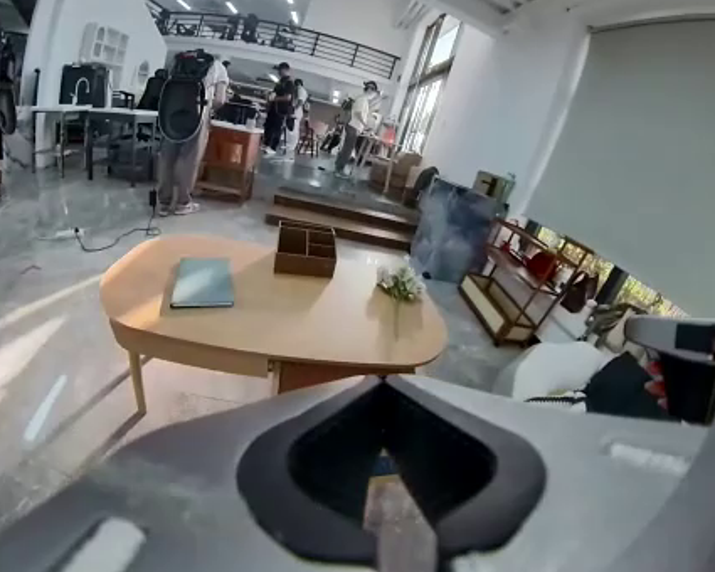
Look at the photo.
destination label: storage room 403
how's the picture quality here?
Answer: it's bright enough with daylight coming in, but the image is a bit soft and has wide-angle distortion.
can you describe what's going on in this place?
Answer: it's a big open indoor space with a light wood desk up front holding a few items. several people are standing around in the background near other furniture and some steps. there's a railed upper level at the back and a rack of stuff off to the right.
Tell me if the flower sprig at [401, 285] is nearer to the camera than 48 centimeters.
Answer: nope
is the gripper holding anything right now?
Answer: nothing that i can see
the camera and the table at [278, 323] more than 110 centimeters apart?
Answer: nope
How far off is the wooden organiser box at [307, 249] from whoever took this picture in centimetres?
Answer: 79.1 centimeters
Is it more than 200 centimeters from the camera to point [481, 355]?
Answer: nope
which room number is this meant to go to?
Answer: it should go to storage room 403.
